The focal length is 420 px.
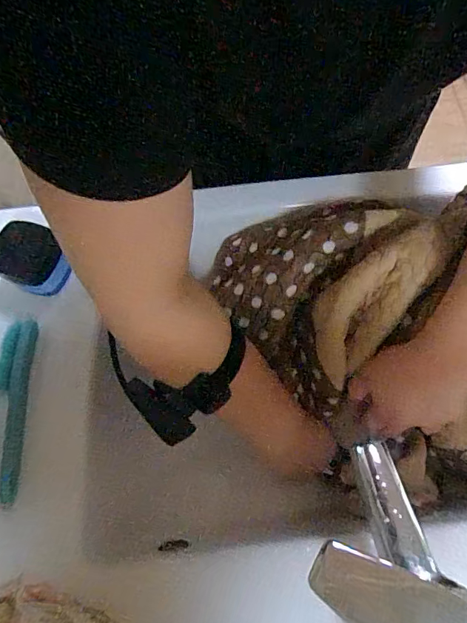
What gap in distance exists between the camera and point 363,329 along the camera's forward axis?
15.10 inches

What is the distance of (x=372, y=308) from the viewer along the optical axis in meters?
0.375

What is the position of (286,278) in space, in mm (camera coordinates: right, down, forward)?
(52, -32, 409)

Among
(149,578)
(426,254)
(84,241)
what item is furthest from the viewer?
(149,578)

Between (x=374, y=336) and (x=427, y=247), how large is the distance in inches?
3.51

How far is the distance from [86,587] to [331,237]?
1.238 ft

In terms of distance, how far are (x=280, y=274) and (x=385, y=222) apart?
112mm

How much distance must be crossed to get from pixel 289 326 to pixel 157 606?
0.911ft

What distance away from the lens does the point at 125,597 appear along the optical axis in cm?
37.3

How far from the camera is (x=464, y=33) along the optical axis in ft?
0.997

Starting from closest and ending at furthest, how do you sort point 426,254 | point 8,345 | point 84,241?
point 84,241, point 426,254, point 8,345

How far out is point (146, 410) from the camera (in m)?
0.385

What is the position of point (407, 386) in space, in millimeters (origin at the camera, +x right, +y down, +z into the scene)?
(145, 62, 342)

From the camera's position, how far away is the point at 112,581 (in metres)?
0.379

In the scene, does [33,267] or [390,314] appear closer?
[390,314]

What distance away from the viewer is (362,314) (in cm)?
38.3

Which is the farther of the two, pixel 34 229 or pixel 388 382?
pixel 34 229

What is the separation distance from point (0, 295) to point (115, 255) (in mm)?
264

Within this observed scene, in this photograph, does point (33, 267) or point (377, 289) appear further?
point (33, 267)

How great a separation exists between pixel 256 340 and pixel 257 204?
6.76 inches

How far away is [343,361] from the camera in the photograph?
39.9 centimetres

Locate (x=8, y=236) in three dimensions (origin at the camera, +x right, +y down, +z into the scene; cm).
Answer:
(-23.2, -7.7, 45.6)

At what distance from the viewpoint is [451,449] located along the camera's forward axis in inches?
17.28
